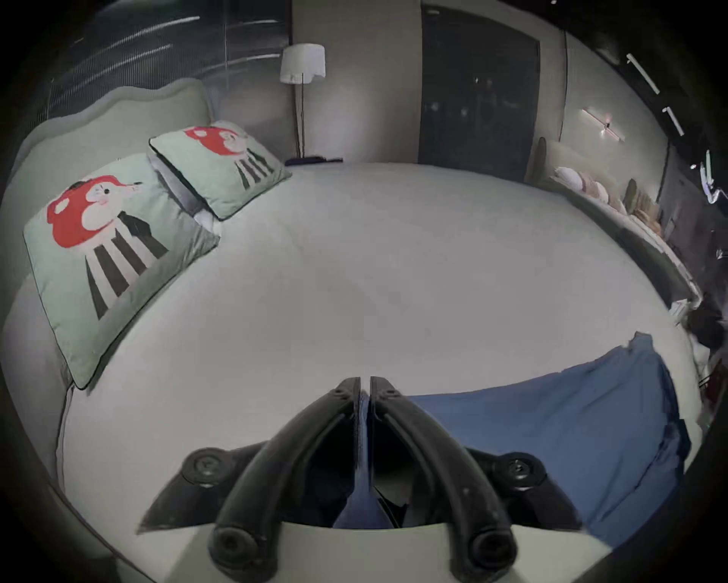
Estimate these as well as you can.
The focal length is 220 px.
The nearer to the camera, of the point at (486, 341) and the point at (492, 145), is the point at (486, 341).
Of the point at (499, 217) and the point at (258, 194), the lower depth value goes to the point at (499, 217).
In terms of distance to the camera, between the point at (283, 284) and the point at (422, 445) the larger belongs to the point at (283, 284).
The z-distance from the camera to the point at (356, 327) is 242 mm.
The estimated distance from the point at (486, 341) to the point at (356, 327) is 153 mm.
